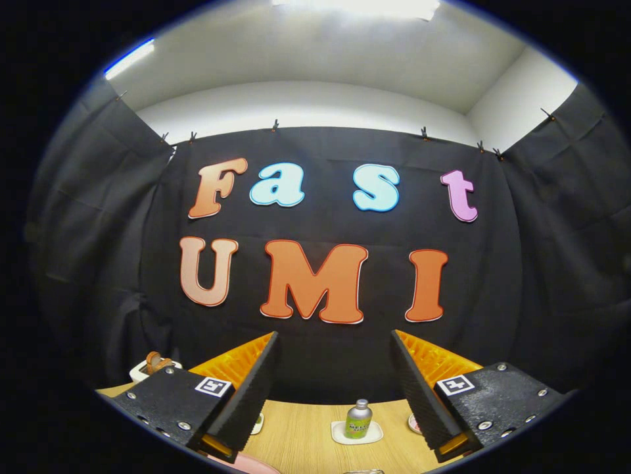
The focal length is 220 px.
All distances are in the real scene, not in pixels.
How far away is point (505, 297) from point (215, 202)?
129.8 cm

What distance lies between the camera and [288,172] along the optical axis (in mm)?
810

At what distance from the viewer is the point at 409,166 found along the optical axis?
769 mm

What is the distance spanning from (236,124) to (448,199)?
1374 millimetres

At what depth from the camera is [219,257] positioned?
75.6cm

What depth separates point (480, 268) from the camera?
0.652 meters

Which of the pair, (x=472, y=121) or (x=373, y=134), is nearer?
(x=373, y=134)

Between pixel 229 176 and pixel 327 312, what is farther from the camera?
pixel 229 176

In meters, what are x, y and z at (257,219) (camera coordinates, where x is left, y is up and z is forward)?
(0.214, 0.075, 0.777)

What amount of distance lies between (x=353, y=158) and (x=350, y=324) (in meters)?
0.708

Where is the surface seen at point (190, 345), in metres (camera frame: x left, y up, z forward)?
(0.563, -0.522, 0.705)

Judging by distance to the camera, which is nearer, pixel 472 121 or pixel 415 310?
pixel 415 310

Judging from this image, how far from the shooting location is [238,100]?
128.3 centimetres

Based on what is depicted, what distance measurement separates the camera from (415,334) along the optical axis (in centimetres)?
63.0

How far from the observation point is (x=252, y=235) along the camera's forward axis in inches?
30.04

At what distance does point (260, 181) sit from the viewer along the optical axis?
0.814 m

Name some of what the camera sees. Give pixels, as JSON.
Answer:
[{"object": "plate", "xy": [253, 466]}, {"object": "white container", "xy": [142, 372]}, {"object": "wooden table", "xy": [305, 438]}, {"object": "small green bottle", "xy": [359, 419]}]

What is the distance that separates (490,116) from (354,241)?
69.61 inches
